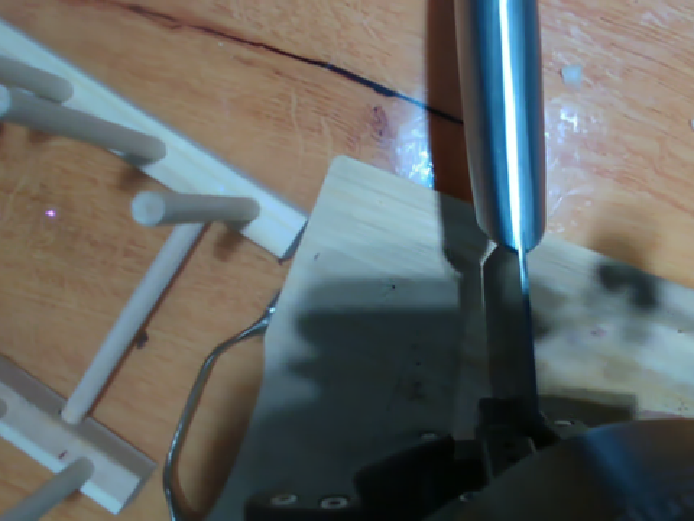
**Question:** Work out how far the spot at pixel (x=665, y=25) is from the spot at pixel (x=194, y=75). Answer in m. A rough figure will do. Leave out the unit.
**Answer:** 0.19

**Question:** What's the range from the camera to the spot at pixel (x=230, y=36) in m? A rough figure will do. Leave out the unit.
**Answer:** 0.27

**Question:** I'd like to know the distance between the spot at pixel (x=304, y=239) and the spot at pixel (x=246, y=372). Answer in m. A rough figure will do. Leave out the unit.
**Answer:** 0.07

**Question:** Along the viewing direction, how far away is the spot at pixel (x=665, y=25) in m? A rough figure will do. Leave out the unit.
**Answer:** 0.26

